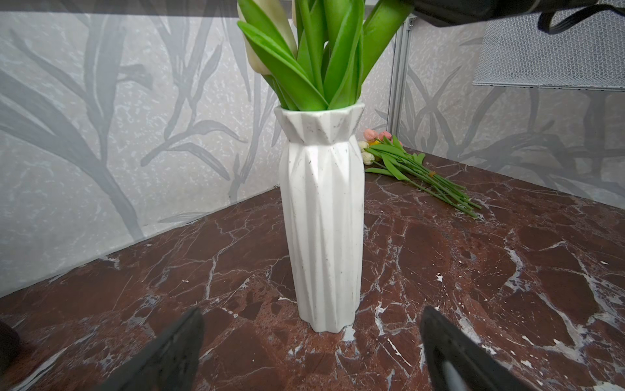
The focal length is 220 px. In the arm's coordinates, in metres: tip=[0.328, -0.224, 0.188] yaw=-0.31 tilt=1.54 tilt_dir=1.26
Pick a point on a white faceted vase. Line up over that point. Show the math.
White faceted vase: at (322, 170)
Where the gripper would land: below the image
Gap right in the image ~ 0.012 m
Gap up in the image ~ 0.088 m
Image right, in the arm's axes = (cos(yaw), sin(yaw)) = (cos(-0.31), sin(-0.31)) = (0.952, -0.305)
Image up, in the arm's axes = (-sin(yaw), cos(yaw)) = (0.305, 0.952)
Move = gap right * image right + gap up * image up = 0.012 * (0.952, -0.305) + 0.088 * (0.305, 0.952) = (0.038, 0.080) m
Target = tip + move = (0.328, -0.224) + (0.038, 0.080) = (0.366, -0.144) m
Distance to move = sqrt(0.038**2 + 0.080**2) = 0.089 m
Already lined up (within 0.02 m)? 0.089 >= 0.02, so no
